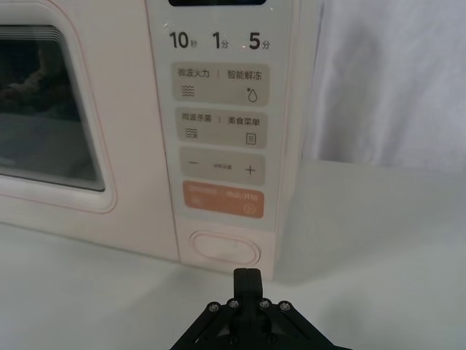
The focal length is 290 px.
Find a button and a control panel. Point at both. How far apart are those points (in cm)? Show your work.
Button: at (224, 250), depth ~ 22.8 cm
Control panel: at (222, 139), depth ~ 18.0 cm
Offset across the image ~ 8.2 cm
Depth offset = 22.8 - 18.0 = 4.8 cm
Total distance = sqrt(offset across the image**2 + depth offset**2) = sqrt(8.2**2 + 4.8**2) = 9.5 cm
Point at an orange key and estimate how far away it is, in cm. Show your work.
Pixel: (222, 202)
Edge pixels: (183, 193), (263, 205)
Apparent span = sqrt((263 - 183)**2 + (205 - 193)**2) = 81 px
True span ~ 5.9 cm
Distance from the camera = focal length * true span / apparent span = 290 * 5.9 / 81 = 21.1 cm
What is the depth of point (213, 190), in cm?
20.1
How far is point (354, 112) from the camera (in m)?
0.480
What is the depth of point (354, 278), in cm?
25.3
